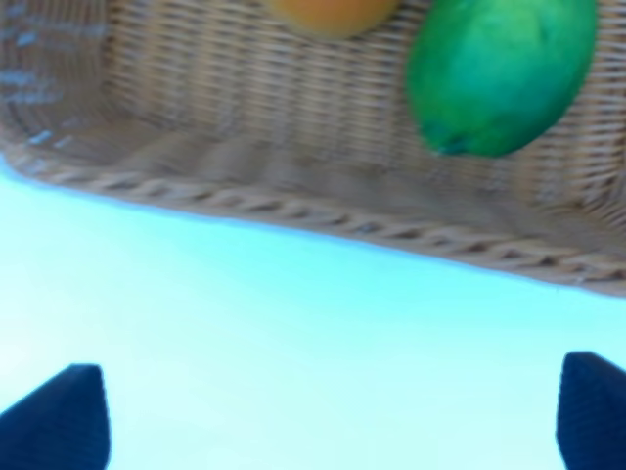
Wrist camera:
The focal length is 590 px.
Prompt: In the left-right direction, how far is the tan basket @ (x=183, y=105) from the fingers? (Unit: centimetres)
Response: 6.2 centimetres to the left

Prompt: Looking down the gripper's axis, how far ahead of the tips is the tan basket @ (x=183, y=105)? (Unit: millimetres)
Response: around 169 millimetres

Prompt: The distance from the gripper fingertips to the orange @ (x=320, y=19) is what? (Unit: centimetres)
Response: around 15.6 centimetres

